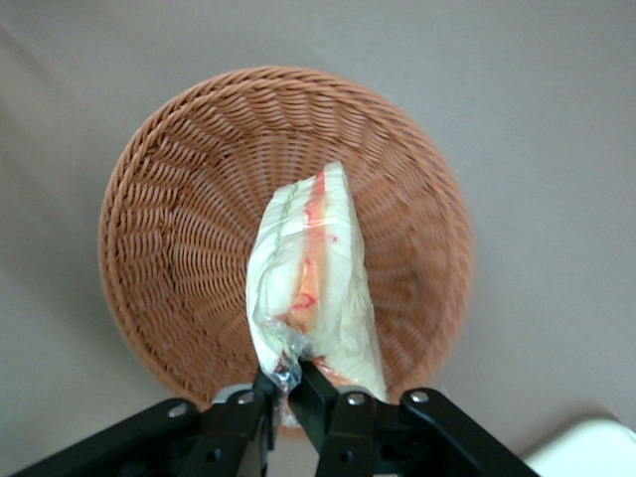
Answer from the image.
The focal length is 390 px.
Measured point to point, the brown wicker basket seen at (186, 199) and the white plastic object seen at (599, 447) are 432 mm apart.
